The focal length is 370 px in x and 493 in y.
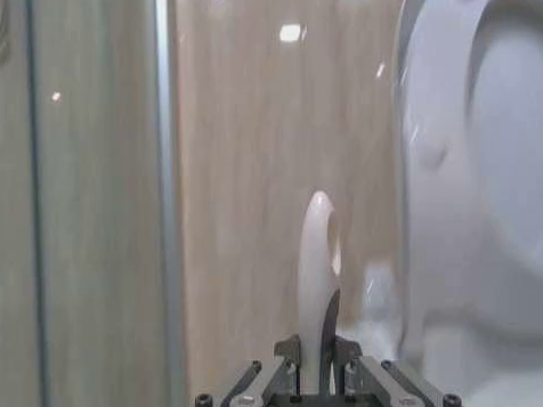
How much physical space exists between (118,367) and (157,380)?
0.074 meters

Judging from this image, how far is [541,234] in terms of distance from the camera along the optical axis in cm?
46.7

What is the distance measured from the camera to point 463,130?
47.2 cm

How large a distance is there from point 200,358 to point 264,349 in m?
0.128

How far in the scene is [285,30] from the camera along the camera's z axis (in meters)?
0.822

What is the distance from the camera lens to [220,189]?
31.11 inches

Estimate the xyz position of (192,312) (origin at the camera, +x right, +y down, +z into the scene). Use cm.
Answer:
(-16.0, 16.7, 75.8)

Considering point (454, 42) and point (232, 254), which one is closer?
point (454, 42)

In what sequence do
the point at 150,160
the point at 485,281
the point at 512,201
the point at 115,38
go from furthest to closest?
the point at 115,38 > the point at 150,160 > the point at 512,201 > the point at 485,281

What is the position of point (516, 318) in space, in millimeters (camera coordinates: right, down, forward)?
(277, 98, 395)

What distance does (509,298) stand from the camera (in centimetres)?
39.8

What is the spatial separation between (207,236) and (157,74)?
0.265 meters

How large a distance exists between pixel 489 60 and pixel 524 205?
0.169 meters

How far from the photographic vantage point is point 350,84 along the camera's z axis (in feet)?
2.618

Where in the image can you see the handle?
(316, 265)

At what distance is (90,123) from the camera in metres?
0.820

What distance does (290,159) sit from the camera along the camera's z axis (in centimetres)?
78.8

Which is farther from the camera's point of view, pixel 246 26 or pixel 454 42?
pixel 246 26
